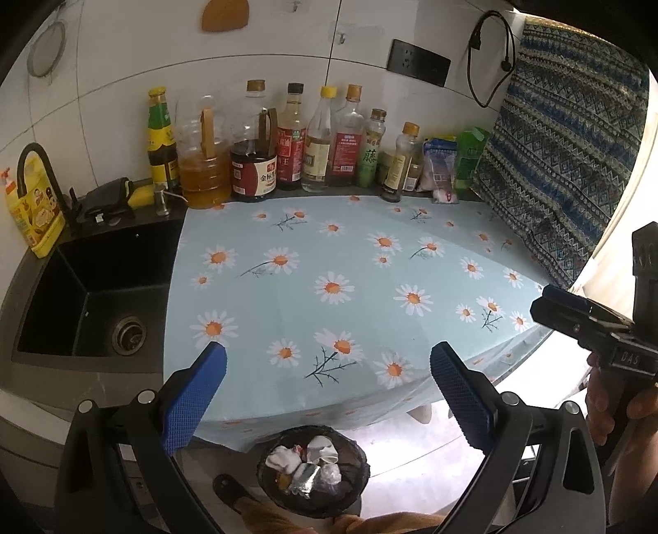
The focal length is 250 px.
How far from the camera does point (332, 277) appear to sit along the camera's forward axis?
40.0 cm

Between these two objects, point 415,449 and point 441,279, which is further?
point 415,449

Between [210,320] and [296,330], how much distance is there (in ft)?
0.393

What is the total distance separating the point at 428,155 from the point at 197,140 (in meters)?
0.553

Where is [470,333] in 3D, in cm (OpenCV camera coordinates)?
(22.8, 9.6, 36.0)

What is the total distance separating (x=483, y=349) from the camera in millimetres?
342

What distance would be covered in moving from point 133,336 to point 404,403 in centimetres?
64.3

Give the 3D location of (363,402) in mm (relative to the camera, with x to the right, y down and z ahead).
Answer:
(45, 174, 312)

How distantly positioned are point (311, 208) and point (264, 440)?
1.829 feet

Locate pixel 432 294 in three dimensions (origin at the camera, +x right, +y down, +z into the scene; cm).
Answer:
(17.2, 3.3, 40.5)

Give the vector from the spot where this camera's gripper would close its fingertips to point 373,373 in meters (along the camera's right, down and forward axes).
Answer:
(0.055, 0.090, 0.171)

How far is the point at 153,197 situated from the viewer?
0.459 metres

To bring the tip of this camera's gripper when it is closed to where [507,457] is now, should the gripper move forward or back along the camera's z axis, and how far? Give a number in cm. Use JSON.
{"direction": "back", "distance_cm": 8.9}

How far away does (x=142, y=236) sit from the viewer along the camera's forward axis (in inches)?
17.29

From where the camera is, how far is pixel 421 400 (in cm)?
52.2

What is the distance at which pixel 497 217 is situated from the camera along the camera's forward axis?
26.11 inches

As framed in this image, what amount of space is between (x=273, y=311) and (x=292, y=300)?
1.27 inches

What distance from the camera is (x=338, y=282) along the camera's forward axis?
0.394 m

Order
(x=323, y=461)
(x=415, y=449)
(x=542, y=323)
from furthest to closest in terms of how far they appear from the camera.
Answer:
(x=415, y=449) → (x=323, y=461) → (x=542, y=323)

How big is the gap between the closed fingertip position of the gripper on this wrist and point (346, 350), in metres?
0.200

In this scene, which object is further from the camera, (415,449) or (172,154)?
(415,449)

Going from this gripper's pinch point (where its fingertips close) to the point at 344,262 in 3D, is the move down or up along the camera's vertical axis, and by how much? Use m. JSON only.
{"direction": "up", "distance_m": 0.056}

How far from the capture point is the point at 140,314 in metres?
0.489

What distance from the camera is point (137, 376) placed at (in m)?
0.239

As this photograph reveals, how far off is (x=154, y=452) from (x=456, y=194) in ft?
2.568

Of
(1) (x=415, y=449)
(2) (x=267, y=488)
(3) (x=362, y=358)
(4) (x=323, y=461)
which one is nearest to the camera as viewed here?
(3) (x=362, y=358)

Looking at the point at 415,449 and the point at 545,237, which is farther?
the point at 415,449
